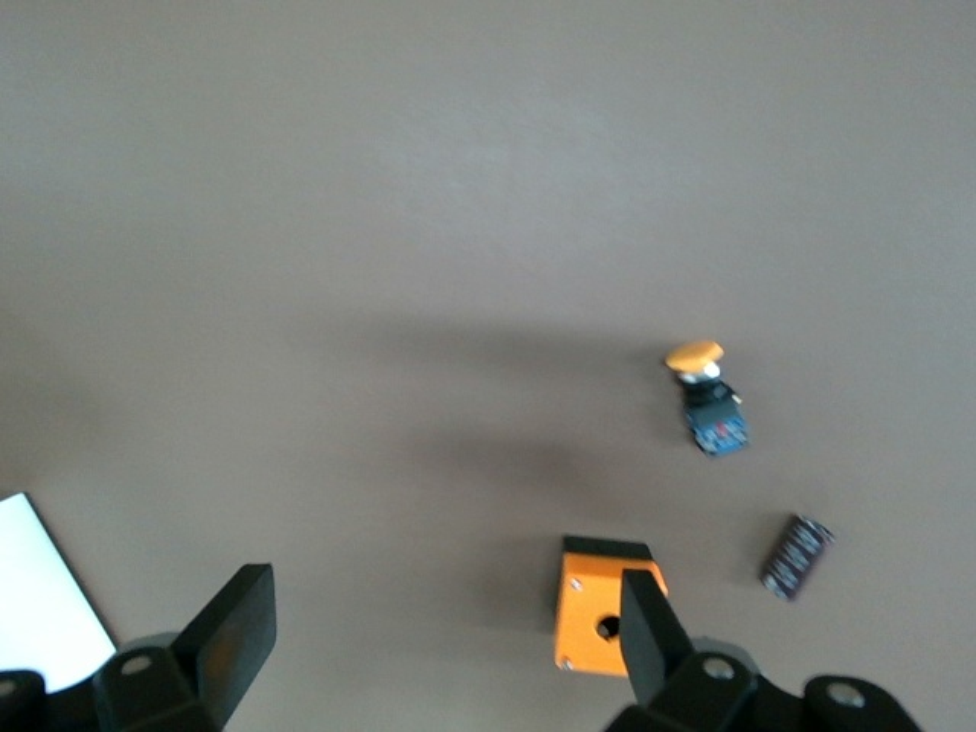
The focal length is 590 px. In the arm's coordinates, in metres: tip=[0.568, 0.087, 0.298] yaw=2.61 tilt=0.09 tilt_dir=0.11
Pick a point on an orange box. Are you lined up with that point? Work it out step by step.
Orange box: at (606, 626)
Spot straight below the gripper: (500, 380)
Gap right in the image ≈ 0.079 m
Gap up in the image ≈ -0.175 m
Image right, in the arm's axes = (cos(yaw), sin(yaw)) = (cos(2.61), sin(2.61)) = (-0.862, 0.507)
Image up, in the arm's axes = (-sin(yaw), cos(yaw)) = (-0.507, -0.862)
Move = gap right × image right + gap up × image up = 0.079 × (-0.862, 0.507) + (-0.175) × (-0.507, -0.862) = (0.021, 0.191) m
Goal = tip + move = (0.568, 0.087) + (0.021, 0.191) = (0.589, 0.278) m
Length of the move = √(0.021² + 0.191²) = 0.192 m
Lined up (within 0.02 m)? 0.192 ≥ 0.02, so no
